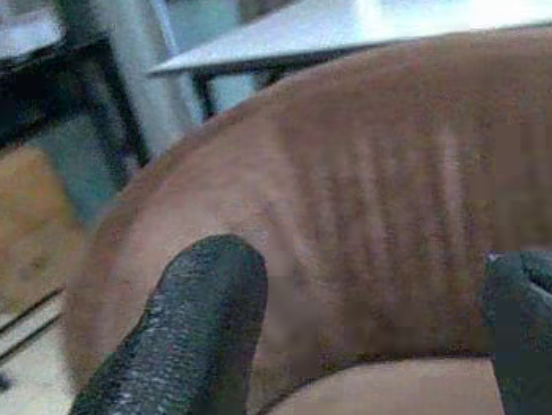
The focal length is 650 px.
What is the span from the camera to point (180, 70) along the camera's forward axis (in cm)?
110.1

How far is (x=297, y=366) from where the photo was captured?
80.0 centimetres

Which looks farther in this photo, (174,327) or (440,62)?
(440,62)

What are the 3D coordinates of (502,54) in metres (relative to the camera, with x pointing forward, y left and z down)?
(0.729, -0.262, -0.177)

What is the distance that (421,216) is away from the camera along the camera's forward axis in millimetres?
741

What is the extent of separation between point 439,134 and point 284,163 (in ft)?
0.614

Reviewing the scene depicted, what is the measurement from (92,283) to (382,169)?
0.351 metres

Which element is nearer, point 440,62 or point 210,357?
point 210,357

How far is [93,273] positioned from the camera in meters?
0.712

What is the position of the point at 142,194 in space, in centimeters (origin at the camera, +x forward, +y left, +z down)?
(76.5, 15.4, -1.4)

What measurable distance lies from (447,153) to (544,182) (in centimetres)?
11.3

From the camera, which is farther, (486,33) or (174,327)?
(486,33)

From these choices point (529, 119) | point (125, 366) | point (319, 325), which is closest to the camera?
point (125, 366)

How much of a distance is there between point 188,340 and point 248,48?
3.497 ft

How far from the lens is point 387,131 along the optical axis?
2.492ft

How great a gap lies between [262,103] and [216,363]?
77.1 centimetres

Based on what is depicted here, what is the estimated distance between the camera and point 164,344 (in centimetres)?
6.9

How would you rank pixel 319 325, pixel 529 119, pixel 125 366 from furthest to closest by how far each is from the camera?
pixel 319 325
pixel 529 119
pixel 125 366

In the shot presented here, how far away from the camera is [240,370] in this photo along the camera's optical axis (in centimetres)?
8.0

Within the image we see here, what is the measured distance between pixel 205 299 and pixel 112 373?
0.014 meters

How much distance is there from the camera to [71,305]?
704mm

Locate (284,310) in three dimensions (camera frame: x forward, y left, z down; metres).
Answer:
(0.778, -0.011, 0.125)

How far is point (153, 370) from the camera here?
0.217ft
